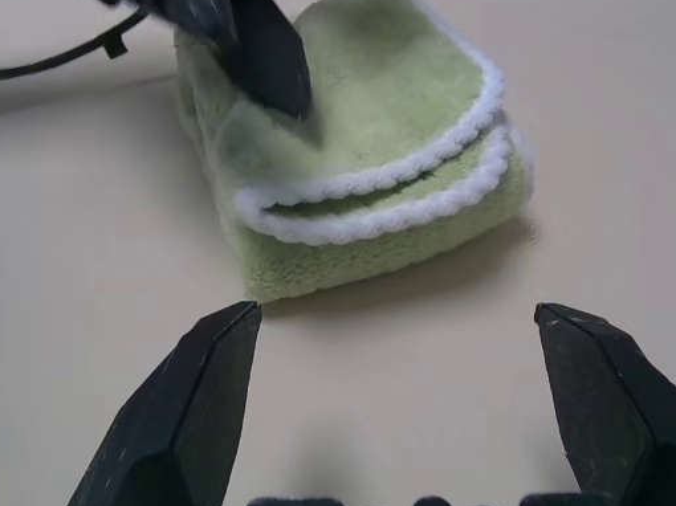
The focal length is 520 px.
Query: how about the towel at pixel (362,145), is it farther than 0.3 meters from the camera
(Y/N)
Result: N.
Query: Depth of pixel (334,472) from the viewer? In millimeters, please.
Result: 153 millimeters.
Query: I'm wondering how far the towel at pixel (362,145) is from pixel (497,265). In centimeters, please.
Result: 7.7 centimeters.
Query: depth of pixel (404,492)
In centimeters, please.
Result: 15.0 centimeters.
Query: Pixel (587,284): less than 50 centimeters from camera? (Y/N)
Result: Y.
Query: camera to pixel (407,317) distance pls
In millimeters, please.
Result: 195 millimeters.
